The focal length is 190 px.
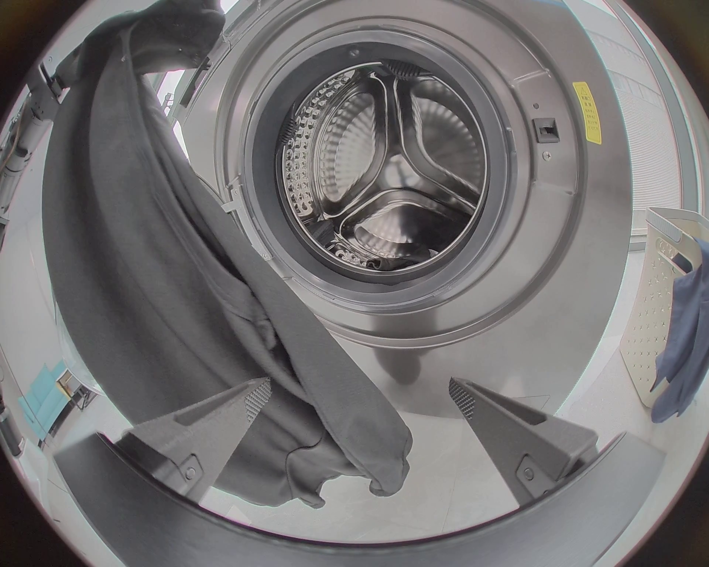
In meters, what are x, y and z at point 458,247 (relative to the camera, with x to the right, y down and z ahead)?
(0.130, -0.045, 0.220)

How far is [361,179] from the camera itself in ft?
1.459

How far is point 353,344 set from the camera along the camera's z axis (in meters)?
0.320

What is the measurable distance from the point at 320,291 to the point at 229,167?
0.247m

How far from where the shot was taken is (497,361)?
0.215 metres

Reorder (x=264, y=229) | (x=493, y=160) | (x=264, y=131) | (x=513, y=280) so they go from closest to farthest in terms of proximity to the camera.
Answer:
1. (x=493, y=160)
2. (x=513, y=280)
3. (x=264, y=131)
4. (x=264, y=229)

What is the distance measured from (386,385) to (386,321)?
17.1 centimetres

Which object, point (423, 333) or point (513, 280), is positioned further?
point (423, 333)

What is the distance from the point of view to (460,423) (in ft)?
1.018

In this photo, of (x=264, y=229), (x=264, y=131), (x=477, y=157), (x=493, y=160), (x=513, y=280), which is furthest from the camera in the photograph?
(x=477, y=157)

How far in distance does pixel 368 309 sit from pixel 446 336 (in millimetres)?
112

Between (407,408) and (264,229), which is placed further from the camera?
(407,408)

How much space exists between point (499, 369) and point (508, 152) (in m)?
0.269

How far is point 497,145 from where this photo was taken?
0.111 m

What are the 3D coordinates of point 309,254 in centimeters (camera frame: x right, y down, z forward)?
(-7.3, -4.7, 30.6)

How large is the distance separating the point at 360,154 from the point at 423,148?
0.149 meters

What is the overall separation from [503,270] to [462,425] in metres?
0.341

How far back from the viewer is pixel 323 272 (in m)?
0.291

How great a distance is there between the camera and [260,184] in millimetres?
241

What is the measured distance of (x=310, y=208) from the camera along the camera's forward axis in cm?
52.2

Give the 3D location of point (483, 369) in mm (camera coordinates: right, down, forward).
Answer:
(188, 126, 233)

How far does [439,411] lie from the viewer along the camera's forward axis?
13.02 inches
